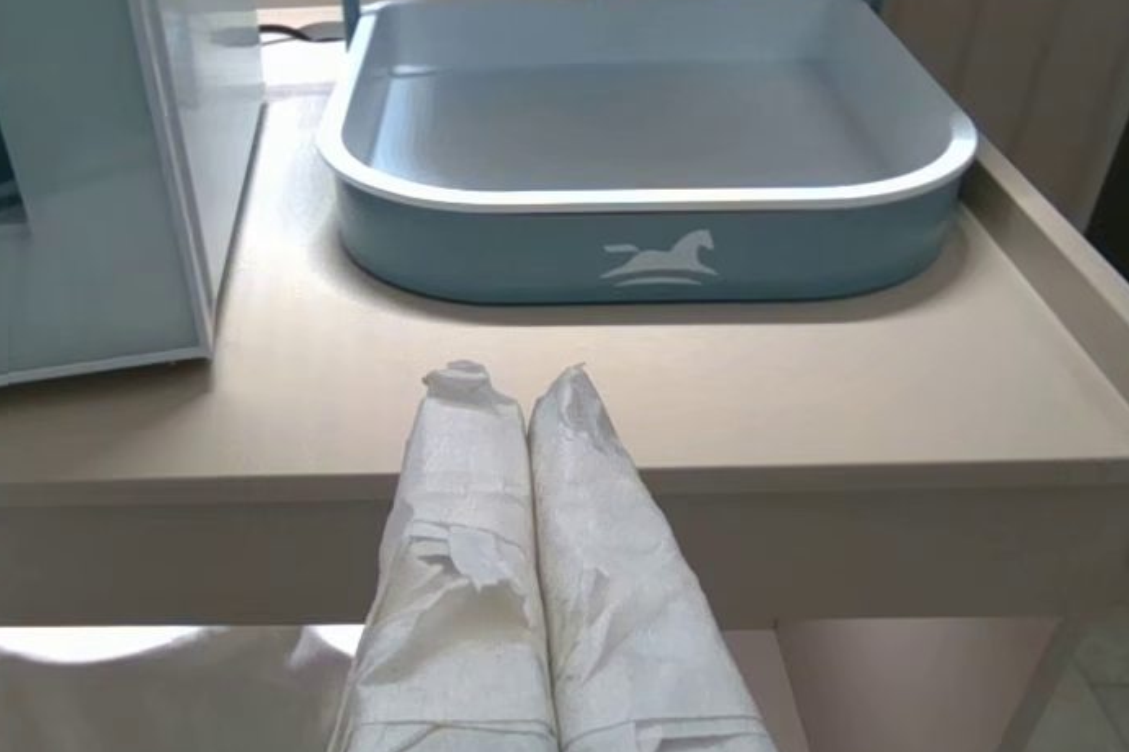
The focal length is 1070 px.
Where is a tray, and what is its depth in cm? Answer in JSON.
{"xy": [641, 146], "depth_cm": 69.5}
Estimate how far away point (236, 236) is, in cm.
60.5
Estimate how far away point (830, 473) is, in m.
0.443
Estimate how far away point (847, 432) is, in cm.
45.5
